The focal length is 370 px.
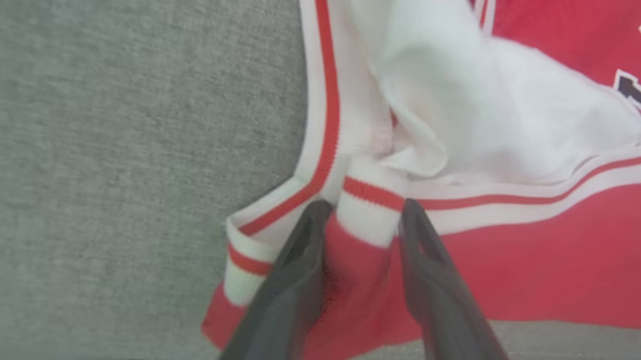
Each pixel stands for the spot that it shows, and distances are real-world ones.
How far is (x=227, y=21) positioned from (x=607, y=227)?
0.160 metres

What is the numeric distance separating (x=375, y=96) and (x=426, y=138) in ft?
0.065

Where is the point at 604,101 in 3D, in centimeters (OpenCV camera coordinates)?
(10.2, -2.9, 11.9)

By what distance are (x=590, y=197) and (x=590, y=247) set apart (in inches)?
0.94

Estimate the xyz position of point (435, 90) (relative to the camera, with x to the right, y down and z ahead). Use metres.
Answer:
(0.031, -0.025, 0.099)

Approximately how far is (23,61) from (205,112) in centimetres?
4.3

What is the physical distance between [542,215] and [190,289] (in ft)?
0.399

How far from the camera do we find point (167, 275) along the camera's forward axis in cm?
11.6

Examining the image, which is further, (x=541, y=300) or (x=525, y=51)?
(x=541, y=300)

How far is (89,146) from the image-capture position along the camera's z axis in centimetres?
10.4

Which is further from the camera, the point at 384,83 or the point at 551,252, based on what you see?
the point at 551,252

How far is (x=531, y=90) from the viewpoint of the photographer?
112mm

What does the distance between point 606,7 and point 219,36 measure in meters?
0.142

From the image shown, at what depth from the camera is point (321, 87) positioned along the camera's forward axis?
0.362 feet

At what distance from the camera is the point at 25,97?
0.327ft

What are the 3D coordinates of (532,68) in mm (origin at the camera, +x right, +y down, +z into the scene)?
(69, -37, 112)

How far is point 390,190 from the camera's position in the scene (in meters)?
0.100

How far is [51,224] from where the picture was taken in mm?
107

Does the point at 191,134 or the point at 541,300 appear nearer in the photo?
the point at 191,134

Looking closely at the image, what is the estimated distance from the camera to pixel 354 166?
103 millimetres

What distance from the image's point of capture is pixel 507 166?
0.377 feet
